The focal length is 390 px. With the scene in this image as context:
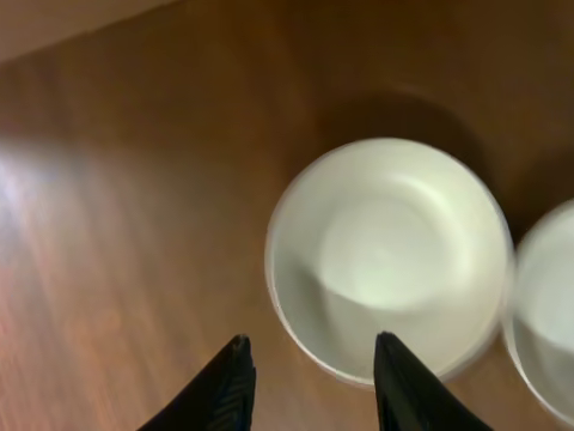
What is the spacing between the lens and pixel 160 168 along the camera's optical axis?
1.214ft

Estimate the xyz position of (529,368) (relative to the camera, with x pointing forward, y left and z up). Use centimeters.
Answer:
(34.5, -22.8, -14.4)

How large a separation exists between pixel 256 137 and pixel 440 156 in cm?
16.8

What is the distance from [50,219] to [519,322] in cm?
44.8

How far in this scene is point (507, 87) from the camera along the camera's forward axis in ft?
1.222

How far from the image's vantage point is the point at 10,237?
1.205 feet

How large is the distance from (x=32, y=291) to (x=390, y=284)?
0.324 metres

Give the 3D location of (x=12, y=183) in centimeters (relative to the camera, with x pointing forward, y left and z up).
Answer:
(37.1, 24.8, 2.9)

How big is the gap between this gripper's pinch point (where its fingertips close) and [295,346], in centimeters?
27.5

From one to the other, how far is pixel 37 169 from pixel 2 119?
5.7 centimetres

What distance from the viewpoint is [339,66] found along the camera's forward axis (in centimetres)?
37.5

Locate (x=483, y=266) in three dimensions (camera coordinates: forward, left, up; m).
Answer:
(0.330, -0.174, -0.045)

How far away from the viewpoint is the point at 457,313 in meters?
0.338

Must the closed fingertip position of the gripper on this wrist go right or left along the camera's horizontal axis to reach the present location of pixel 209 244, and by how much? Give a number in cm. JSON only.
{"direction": "left", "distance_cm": 7.7}

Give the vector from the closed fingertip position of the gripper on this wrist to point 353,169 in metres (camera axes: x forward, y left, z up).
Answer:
(0.247, -0.053, 0.075)

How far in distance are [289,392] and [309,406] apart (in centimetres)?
2.2

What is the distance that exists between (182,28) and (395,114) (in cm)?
22.1

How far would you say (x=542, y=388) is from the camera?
0.338 meters

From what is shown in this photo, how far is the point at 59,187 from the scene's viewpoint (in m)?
0.370

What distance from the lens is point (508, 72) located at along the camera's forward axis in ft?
1.226

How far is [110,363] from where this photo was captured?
1.173 ft

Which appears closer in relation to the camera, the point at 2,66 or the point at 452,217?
the point at 452,217

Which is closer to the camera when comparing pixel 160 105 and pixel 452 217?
pixel 452 217

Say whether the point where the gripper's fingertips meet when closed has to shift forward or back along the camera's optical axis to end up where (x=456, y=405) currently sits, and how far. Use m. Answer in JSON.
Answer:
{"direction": "back", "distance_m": 0.036}
